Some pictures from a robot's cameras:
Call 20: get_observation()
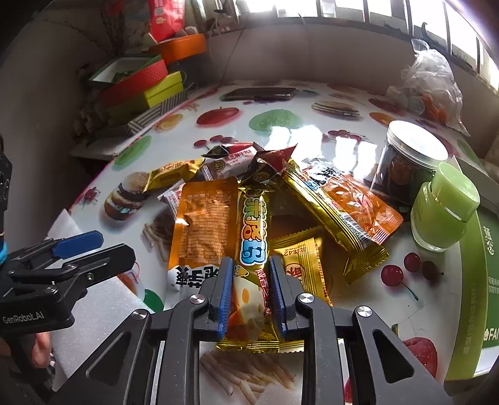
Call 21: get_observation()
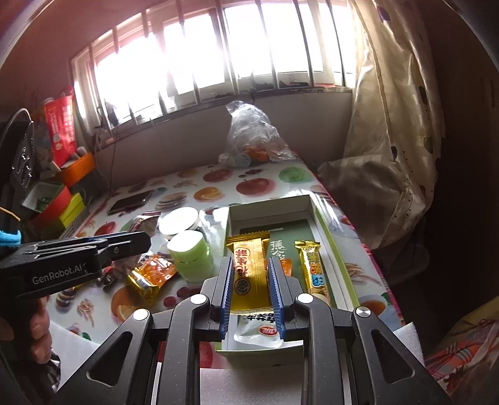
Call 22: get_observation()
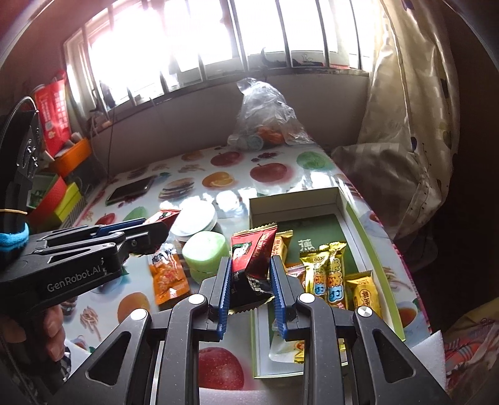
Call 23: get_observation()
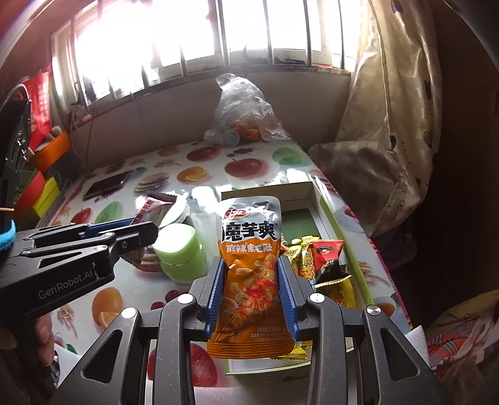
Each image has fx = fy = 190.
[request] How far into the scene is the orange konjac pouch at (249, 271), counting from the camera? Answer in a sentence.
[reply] In camera coordinates, the orange konjac pouch at (249, 271) has a depth of 4.4 in.
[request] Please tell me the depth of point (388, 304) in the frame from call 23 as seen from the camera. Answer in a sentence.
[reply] Point (388, 304) in the frame from call 23 lies at roughly 6.4 in from the camera.
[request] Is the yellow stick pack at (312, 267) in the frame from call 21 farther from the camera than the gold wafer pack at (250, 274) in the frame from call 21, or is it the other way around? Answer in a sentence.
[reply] From the camera's viewpoint, the farther of the yellow stick pack at (312, 267) in the frame from call 21 and the gold wafer pack at (250, 274) in the frame from call 21 is the yellow stick pack.
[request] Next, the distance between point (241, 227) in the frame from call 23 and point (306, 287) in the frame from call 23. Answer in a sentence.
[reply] From point (241, 227) in the frame from call 23 to point (306, 287) in the frame from call 23 it is 2.6 in.
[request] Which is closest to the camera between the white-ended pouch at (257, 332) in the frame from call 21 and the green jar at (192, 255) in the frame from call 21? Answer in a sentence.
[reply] Between the white-ended pouch at (257, 332) in the frame from call 21 and the green jar at (192, 255) in the frame from call 21, the one closer to the camera is the white-ended pouch.
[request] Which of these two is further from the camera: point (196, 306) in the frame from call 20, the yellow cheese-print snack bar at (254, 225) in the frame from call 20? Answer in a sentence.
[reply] Depth comparison of point (196, 306) in the frame from call 20 and the yellow cheese-print snack bar at (254, 225) in the frame from call 20: the farther is the yellow cheese-print snack bar at (254, 225) in the frame from call 20.
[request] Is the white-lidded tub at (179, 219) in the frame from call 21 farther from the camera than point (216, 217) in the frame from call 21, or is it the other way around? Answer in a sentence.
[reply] Of the two, the white-lidded tub at (179, 219) in the frame from call 21 and point (216, 217) in the frame from call 21, the farther is point (216, 217) in the frame from call 21.
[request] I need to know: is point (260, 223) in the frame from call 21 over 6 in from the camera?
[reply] yep
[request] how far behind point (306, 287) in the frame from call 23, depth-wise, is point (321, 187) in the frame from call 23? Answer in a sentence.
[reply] From the viewpoint, point (321, 187) in the frame from call 23 is farther than point (306, 287) in the frame from call 23 by approximately 9.6 in.
